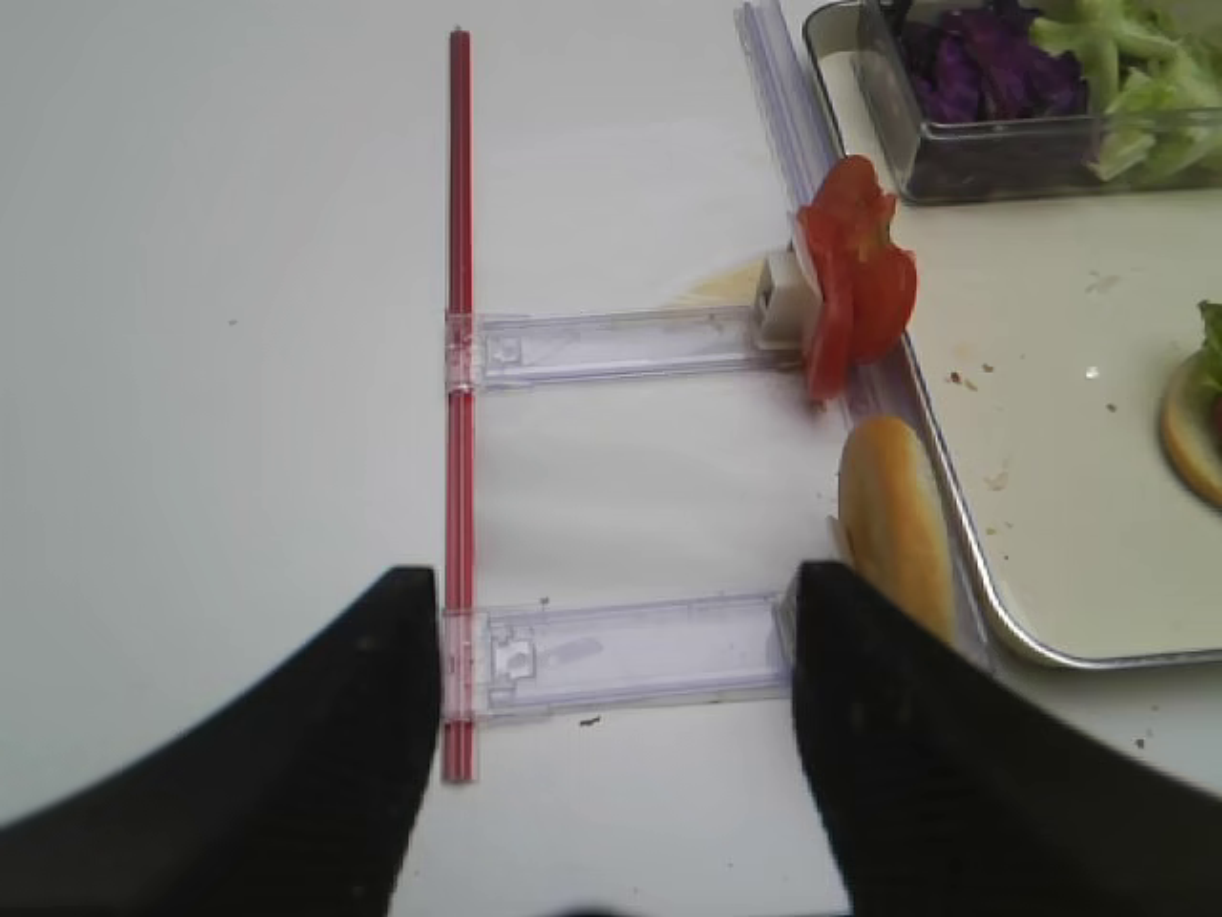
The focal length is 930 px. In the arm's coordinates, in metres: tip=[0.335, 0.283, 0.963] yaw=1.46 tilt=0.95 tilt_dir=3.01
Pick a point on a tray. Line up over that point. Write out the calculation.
Tray: pixel (1051, 348)
Going straight down, the gripper lands at: (595, 867)
Offset right in the picture: about 0.195 m
Offset up in the picture: about 0.200 m
Picture right, in the arm's axes = (cos(yaw), sin(yaw)) = (cos(1.46), sin(1.46)) = (0.111, 0.994)
Picture up, in the arm's axes = (-sin(yaw), cos(yaw)) = (-0.994, 0.111)
Move = offset right * picture right + offset up * picture up = 0.195 * (0.111, 0.994) + 0.200 * (-0.994, 0.111) = (-0.177, 0.216) m
New position = tip + move = (0.335, 0.283) + (-0.177, 0.216) = (0.158, 0.499) m
Length of the move = sqrt((-0.177)^2 + 0.216^2) = 0.279 m
Lined up before moving (within 0.02 m)? 0.279 >= 0.02, so no
